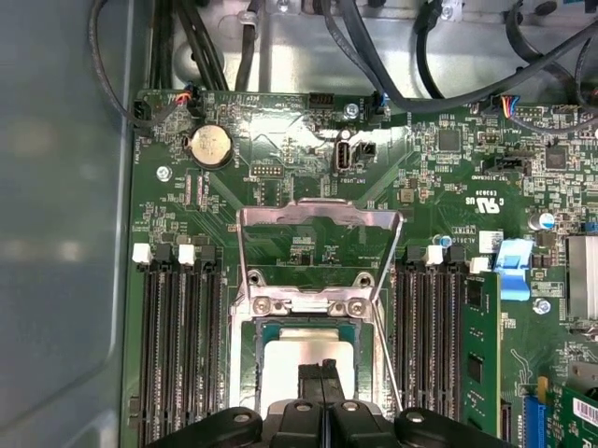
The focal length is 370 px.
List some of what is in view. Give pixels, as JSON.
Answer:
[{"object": "cpu cover", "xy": [318, 213]}]

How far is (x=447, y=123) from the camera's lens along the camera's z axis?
0.194 meters

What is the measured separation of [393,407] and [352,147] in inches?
5.17

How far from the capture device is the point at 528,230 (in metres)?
0.192

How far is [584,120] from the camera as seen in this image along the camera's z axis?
0.197 m

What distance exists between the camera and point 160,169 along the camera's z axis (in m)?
0.185

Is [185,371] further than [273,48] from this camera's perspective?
No

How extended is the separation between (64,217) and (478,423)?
19.3 cm

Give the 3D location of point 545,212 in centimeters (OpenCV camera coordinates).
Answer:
(13.0, -0.8, 19.2)

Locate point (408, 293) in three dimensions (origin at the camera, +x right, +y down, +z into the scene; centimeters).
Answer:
(5.6, 3.3, 18.5)

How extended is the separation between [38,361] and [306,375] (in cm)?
9.2

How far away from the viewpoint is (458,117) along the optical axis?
0.638 feet

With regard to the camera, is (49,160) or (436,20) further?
(436,20)

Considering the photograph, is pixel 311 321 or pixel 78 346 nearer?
pixel 78 346

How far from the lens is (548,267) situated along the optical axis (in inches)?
7.47

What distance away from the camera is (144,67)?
0.648ft

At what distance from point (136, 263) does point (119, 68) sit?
93mm

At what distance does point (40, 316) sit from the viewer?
0.122 meters
